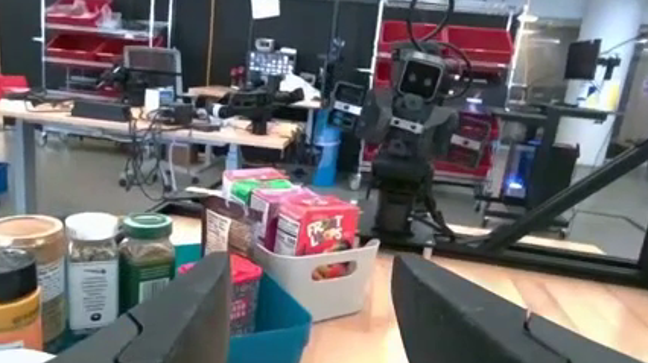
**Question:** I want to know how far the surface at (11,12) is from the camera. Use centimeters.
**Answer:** 456.5 cm

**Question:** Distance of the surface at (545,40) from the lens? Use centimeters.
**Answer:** 458.6 cm

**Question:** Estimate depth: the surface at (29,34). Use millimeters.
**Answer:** 4569 mm

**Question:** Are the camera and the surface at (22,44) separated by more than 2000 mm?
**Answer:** yes

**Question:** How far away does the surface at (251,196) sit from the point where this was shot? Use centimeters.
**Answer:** 52.9 cm

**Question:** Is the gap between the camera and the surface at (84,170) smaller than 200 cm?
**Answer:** no

